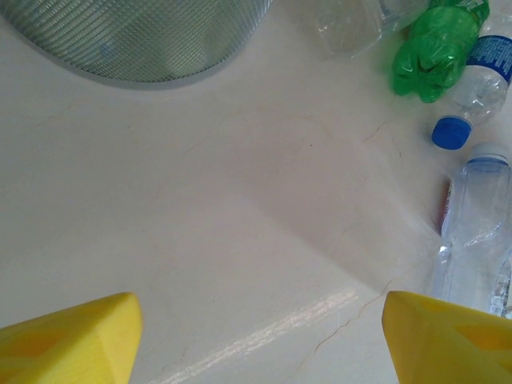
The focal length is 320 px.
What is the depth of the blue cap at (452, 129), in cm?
29.1
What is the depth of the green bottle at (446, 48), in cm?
28.9
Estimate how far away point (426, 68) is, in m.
0.278
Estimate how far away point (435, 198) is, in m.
0.317
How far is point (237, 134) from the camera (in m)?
0.261
